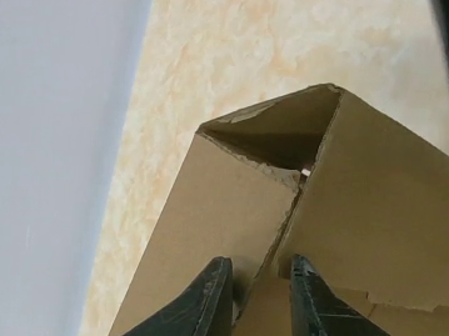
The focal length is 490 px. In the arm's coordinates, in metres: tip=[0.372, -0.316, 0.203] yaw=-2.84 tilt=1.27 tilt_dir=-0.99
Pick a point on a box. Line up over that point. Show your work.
Box: pixel (280, 184)
Going straight down, the gripper lands at: (260, 269)
Error right in the image ~ 0.012 m
Error up in the image ~ 0.024 m
Image right, in the arm's axes = (cos(yaw), sin(yaw)) = (cos(-2.84), sin(-2.84)) = (-0.955, -0.297)
Image up, in the arm's axes = (-sin(yaw), cos(yaw)) = (0.297, -0.955)
Move = error right * image right + error up * image up = 0.012 * (-0.955, -0.297) + 0.024 * (0.297, -0.955) = (-0.004, -0.026) m
Target = tip + move = (0.372, -0.316) + (-0.004, -0.026) = (0.368, -0.342) m
Length of the move = sqrt((-0.004)**2 + (-0.026)**2) = 0.026 m
Already lined up (within 0.02 m)? 0.026 >= 0.02, so no
